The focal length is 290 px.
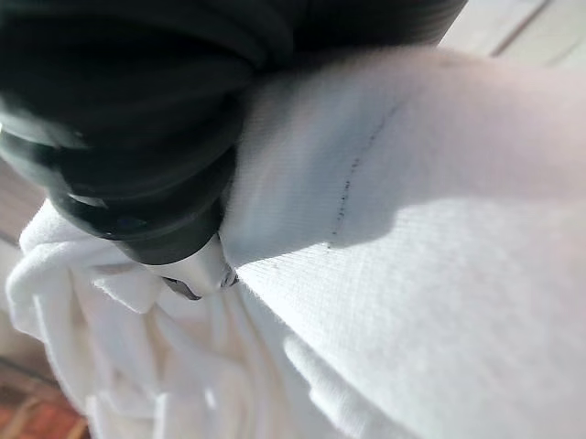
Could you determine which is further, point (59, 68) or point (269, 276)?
point (269, 276)

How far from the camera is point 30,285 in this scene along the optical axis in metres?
0.099

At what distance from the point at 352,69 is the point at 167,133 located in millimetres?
41

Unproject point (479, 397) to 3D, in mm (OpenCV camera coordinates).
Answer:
(39, 32, 56)

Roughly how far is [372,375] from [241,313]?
0.063 m

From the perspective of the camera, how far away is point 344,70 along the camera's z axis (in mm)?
63

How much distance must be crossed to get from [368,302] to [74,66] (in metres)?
0.066

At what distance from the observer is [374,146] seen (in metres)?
0.063

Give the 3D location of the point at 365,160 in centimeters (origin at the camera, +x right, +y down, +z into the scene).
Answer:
(1.9, -1.6, 6.3)

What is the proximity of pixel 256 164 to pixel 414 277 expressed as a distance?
4.2 cm

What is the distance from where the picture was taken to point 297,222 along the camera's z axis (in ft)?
0.221

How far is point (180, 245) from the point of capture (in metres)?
0.070

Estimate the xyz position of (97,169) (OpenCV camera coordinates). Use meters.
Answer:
(-0.032, -0.011, 0.051)

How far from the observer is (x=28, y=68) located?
0.127 feet

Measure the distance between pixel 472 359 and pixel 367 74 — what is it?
0.061 meters

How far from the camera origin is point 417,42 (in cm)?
6.9

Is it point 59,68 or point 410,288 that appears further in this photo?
point 410,288

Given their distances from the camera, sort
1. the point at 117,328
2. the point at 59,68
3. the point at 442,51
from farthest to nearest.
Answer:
the point at 117,328 > the point at 442,51 > the point at 59,68

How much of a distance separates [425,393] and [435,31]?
3.23 inches

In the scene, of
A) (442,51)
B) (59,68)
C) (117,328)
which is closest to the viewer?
(59,68)

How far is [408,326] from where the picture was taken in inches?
2.41

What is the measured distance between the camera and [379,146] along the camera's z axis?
2.46 inches
